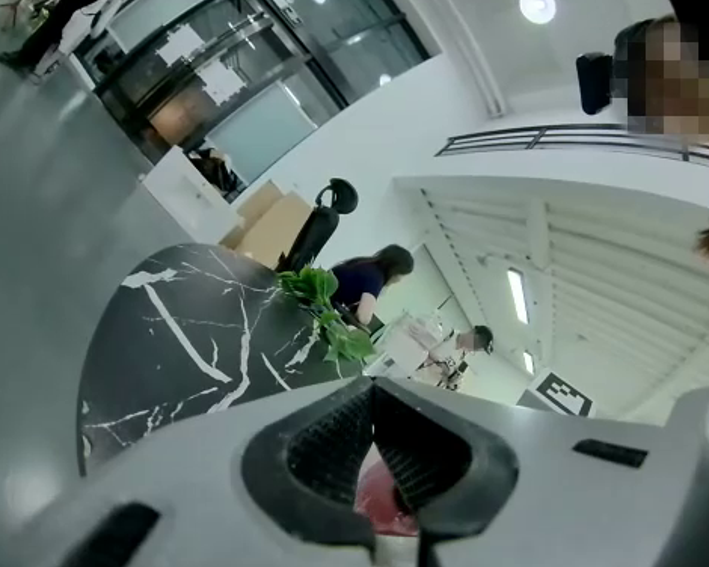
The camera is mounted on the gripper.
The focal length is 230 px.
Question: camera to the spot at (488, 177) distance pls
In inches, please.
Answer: 70.3 inches

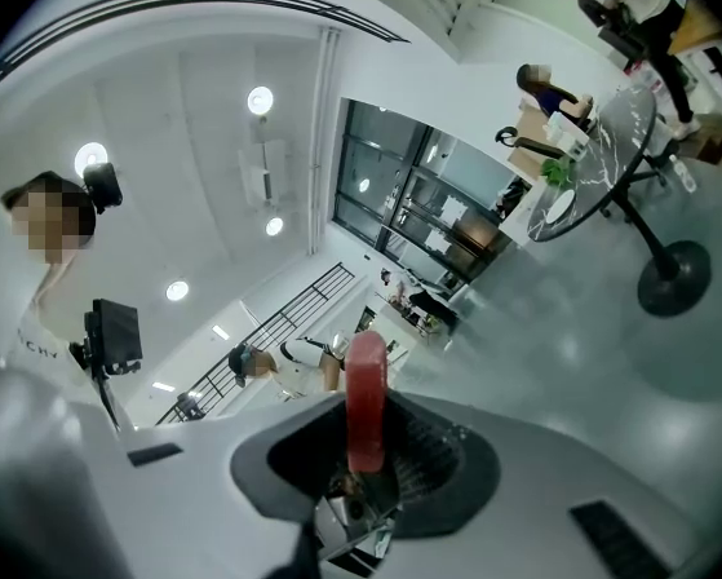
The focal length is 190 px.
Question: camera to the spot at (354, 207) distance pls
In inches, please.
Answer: 221.8 inches

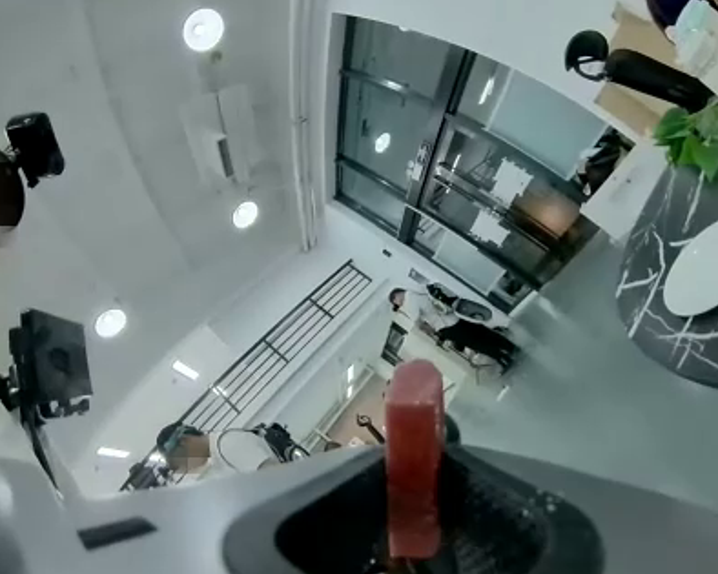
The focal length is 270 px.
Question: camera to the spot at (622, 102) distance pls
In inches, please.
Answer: 63.3 inches

